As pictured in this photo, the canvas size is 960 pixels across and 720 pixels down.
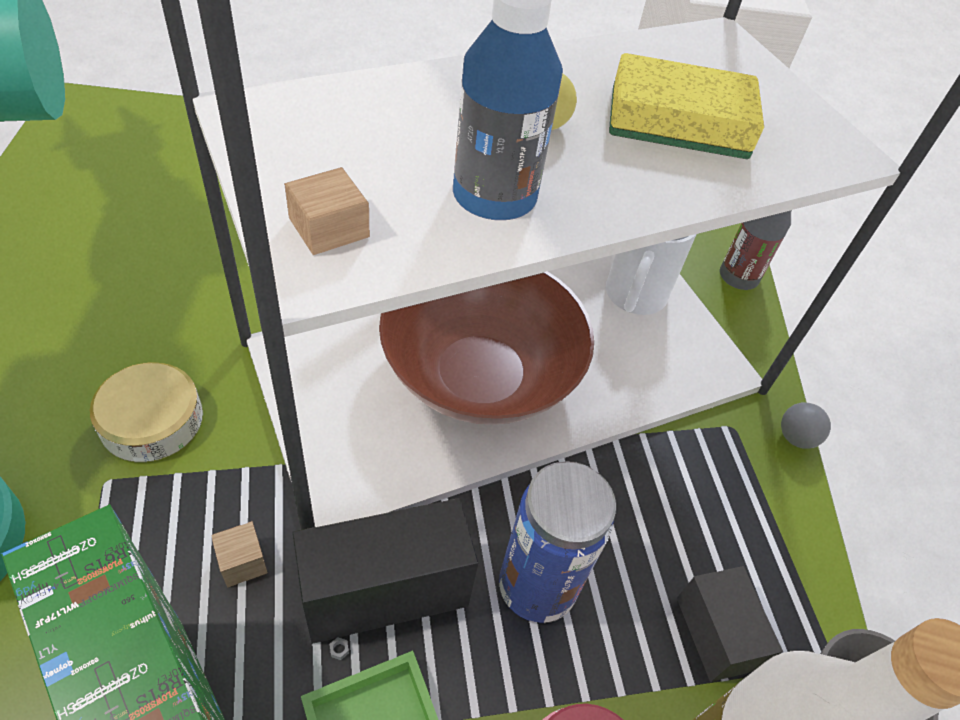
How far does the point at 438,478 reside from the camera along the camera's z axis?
2.136 feet

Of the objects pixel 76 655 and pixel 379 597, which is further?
pixel 379 597

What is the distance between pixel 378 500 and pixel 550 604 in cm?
16.7

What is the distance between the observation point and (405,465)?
656 millimetres

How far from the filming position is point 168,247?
802 mm

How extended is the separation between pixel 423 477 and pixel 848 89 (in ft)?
7.318

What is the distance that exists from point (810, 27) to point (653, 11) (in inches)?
40.99

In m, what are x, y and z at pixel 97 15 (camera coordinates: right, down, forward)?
(-1.085, -0.977, 2.170)

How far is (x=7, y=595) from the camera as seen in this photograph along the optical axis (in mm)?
568

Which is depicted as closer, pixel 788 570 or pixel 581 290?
pixel 788 570

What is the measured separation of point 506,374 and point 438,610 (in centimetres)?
23.2

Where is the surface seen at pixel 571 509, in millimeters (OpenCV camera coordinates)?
(59, 96, 492)

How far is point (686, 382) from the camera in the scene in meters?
0.742

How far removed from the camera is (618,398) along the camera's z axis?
72.2 centimetres

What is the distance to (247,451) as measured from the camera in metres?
0.662

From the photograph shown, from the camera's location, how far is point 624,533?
64.8 cm
